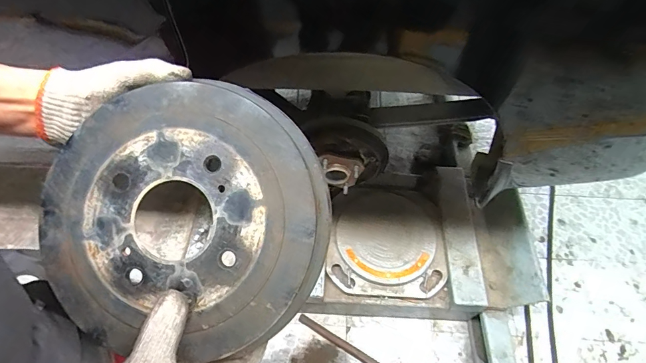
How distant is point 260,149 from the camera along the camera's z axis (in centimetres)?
31.2

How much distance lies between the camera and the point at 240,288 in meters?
0.307

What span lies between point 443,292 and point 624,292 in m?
0.693

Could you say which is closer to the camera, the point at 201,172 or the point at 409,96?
the point at 201,172

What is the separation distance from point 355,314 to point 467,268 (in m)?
0.416

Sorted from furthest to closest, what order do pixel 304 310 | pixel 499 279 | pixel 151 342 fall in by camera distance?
1. pixel 304 310
2. pixel 499 279
3. pixel 151 342

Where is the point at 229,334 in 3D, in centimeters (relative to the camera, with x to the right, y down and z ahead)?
(-7.7, 12.6, 30.6)

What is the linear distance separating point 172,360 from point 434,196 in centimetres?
124.5

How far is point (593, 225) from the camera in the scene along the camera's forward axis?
146.6cm

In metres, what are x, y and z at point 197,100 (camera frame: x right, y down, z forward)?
(-0.109, -0.070, 0.320)

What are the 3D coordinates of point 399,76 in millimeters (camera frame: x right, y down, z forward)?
(177, -244, 861)

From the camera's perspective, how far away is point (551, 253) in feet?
4.642

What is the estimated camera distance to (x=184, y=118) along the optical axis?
320mm

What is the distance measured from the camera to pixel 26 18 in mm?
928

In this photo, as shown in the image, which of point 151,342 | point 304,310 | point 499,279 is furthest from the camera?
point 304,310

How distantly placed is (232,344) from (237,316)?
0.023 meters

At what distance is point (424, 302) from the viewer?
117.2cm

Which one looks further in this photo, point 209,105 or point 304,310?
point 304,310

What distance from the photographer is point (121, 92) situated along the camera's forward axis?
1.114 ft

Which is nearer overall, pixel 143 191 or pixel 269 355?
pixel 143 191

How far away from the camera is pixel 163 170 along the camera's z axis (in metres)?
0.316

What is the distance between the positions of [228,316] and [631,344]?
147.3 cm

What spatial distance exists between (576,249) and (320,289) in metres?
1.019
